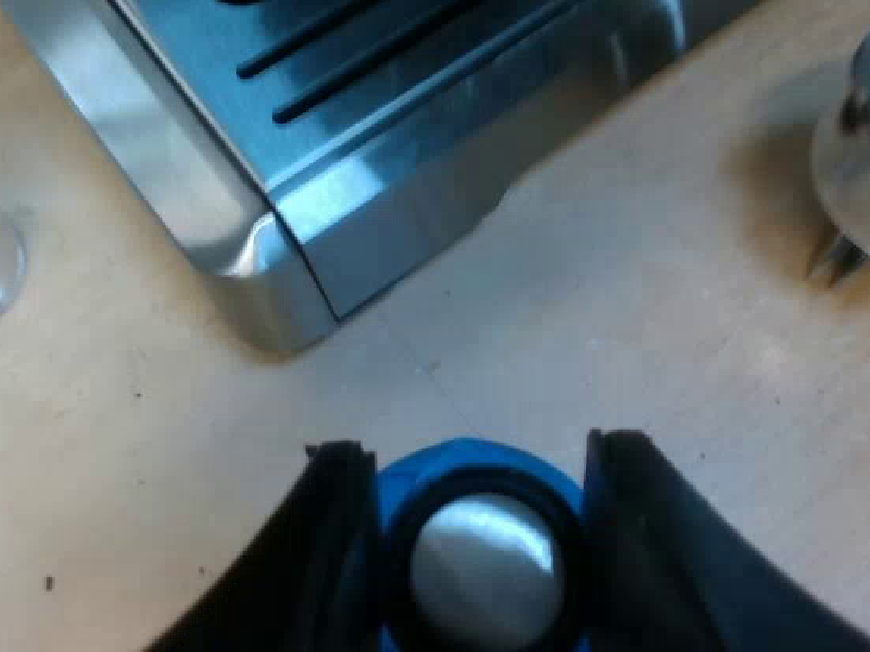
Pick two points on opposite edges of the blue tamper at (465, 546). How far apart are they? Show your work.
Real span ≈ 2.2 cm
Endpoints: (386, 548), (578, 544)
Apparent span = √((578 - 386)² + (548 - 544)²) = 192 px
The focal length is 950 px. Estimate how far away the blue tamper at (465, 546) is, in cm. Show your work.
Distance from the camera = focal length · real span / apparent span = 950 · 2.2 / 192 = 10.9 cm
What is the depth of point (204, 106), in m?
0.23
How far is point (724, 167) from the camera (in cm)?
29.9
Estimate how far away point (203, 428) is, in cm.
26.6
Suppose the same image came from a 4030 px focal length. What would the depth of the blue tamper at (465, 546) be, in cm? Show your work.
Distance from the camera = focal length · real span / apparent span = 4030 · 2.2 / 192 = 46.2 cm
